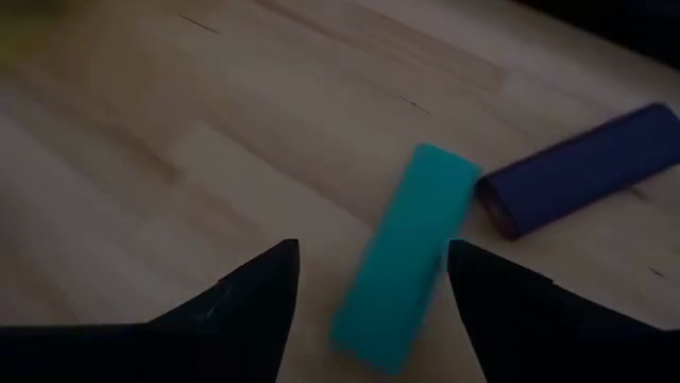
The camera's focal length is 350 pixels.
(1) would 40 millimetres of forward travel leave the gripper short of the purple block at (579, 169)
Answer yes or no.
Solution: no
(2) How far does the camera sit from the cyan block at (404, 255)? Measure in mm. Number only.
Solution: 118
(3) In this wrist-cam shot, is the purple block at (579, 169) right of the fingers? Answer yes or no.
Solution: yes
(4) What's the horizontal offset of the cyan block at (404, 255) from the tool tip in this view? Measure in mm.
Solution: right by 10
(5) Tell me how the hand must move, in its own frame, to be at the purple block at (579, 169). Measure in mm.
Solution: right by 75, up by 21 and forward by 23
